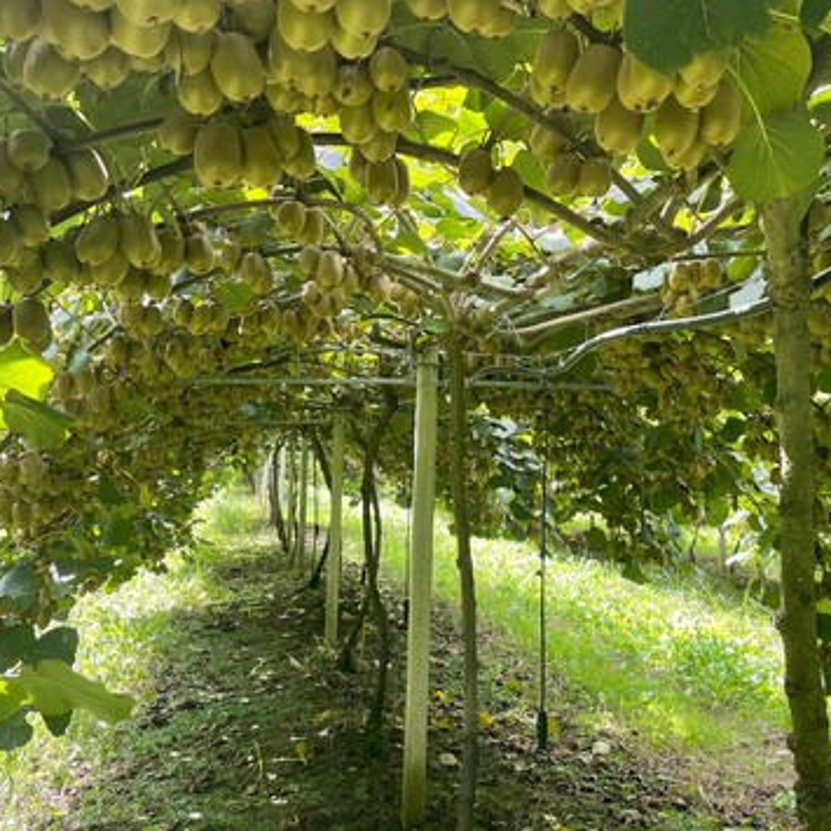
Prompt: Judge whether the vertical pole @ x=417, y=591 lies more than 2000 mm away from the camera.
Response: yes

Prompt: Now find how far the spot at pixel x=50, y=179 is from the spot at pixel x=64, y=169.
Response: approx. 2.3 cm

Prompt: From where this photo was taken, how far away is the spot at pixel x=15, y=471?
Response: approx. 324.5 cm

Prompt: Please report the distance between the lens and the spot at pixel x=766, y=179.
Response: approx. 117.5 cm

